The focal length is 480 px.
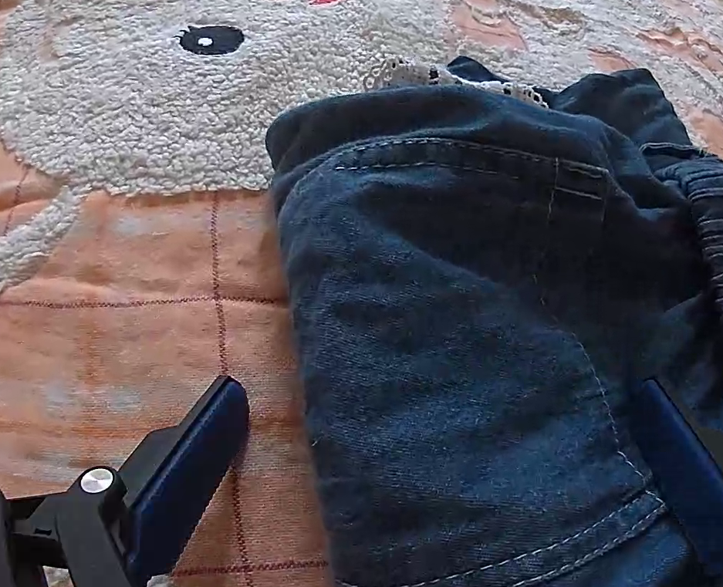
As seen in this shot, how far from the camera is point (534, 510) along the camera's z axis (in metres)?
0.076

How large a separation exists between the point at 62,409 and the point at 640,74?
26.0cm

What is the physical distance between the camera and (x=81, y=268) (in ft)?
0.439

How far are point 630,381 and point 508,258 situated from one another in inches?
1.61

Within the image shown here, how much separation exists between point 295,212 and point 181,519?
0.071 metres

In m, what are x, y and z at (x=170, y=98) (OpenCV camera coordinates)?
(-0.080, -0.076, 0.171)

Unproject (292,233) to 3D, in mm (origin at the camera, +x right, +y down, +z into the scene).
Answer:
(-16, -13, 107)

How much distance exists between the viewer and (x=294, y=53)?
0.191 metres

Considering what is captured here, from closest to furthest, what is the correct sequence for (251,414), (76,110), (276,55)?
(251,414)
(76,110)
(276,55)

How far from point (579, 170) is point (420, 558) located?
0.089m

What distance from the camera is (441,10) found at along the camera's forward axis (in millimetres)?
228

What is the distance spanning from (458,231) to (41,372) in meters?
0.123

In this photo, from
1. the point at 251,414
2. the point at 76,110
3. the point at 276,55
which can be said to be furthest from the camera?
the point at 276,55

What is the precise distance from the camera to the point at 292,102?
7.06 inches

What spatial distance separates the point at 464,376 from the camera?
0.292 ft

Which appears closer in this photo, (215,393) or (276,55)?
(215,393)

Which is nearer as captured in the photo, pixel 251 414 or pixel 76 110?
pixel 251 414

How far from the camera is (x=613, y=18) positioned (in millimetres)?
281

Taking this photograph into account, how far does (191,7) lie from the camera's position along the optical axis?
20.2cm

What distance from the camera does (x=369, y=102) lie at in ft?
0.366

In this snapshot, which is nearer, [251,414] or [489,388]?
[489,388]

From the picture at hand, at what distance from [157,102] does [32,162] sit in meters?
0.057

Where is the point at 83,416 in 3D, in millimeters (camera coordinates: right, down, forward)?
(-78, 35, 113)
